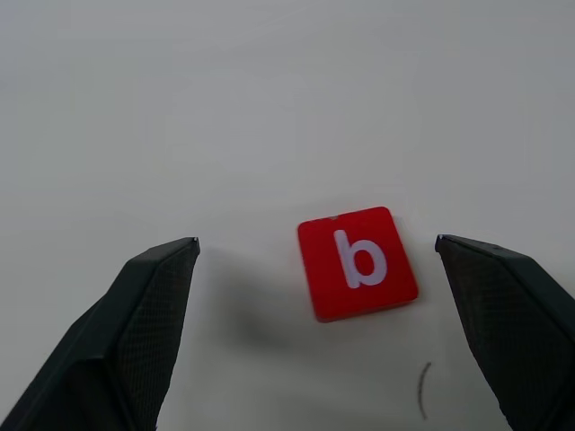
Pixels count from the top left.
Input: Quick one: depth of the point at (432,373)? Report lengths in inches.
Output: about 4.2 inches
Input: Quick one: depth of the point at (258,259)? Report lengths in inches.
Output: about 4.9 inches
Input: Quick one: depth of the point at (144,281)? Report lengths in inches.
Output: about 2.7 inches
